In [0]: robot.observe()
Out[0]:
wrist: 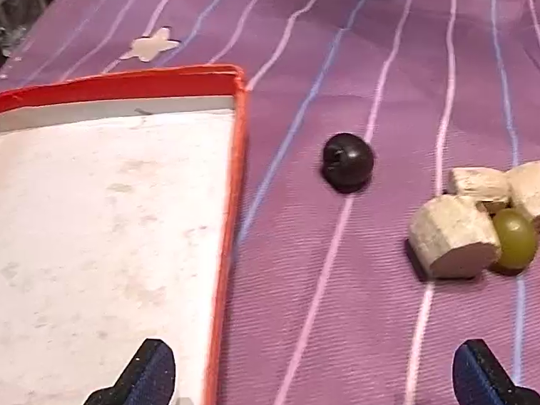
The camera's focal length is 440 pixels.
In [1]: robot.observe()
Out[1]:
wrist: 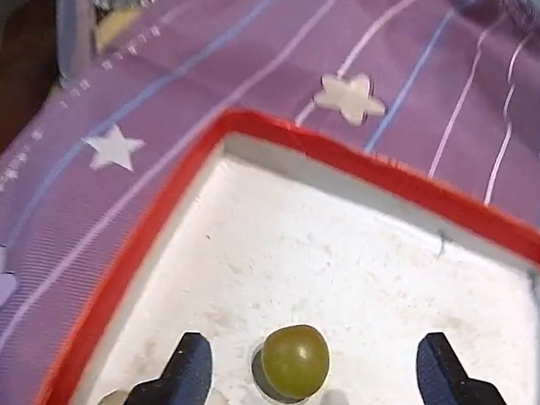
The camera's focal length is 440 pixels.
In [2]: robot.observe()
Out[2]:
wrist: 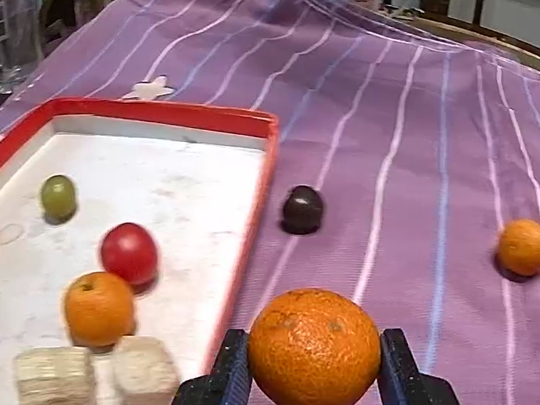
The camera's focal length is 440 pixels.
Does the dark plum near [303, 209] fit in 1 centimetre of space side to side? No
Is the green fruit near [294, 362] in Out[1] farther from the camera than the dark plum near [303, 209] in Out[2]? No
